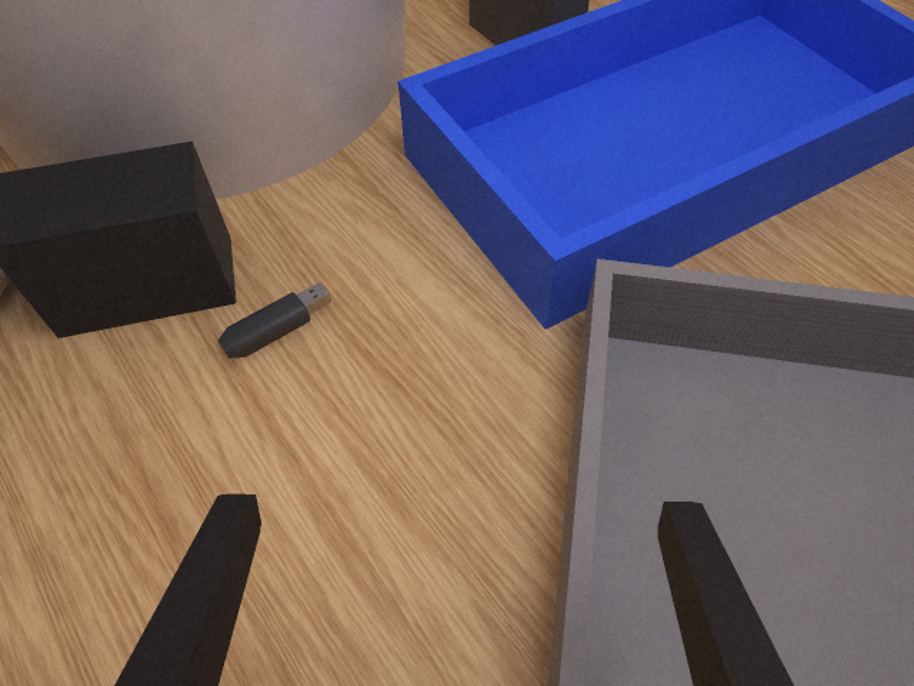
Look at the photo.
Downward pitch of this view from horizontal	55°
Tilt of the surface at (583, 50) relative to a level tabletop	90°
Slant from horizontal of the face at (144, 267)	90°
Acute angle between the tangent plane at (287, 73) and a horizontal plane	87°
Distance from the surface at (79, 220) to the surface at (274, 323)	0.079 meters
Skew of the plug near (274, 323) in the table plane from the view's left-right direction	36°
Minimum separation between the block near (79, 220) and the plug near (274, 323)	0.015 meters
